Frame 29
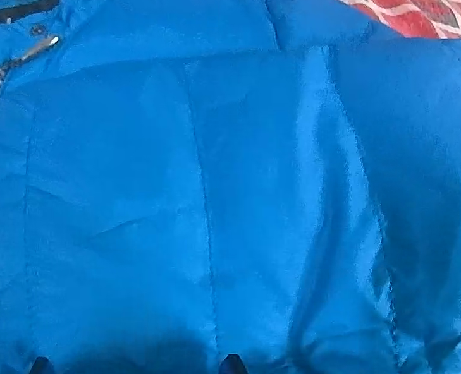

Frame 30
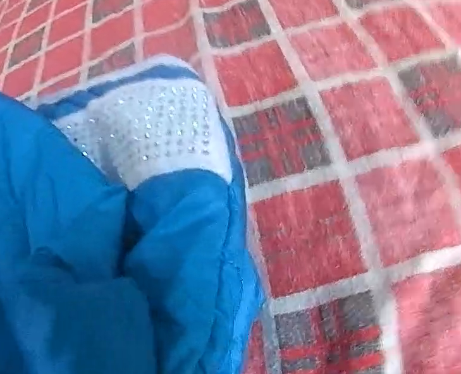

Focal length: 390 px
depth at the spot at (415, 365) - 0.123 m
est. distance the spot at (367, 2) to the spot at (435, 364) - 0.205 m
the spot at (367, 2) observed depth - 0.219 m
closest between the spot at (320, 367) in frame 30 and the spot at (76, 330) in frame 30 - the spot at (76, 330) in frame 30
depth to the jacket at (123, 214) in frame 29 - 0.143 m
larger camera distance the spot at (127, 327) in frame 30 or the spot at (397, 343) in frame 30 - the spot at (397, 343) in frame 30
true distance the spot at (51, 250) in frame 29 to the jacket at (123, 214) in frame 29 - 0.031 m
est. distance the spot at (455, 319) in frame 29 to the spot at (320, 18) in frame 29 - 0.163 m
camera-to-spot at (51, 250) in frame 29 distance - 0.134 m
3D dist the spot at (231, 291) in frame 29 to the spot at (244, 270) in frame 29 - 0.009 m
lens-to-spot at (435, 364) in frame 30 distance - 0.121 m
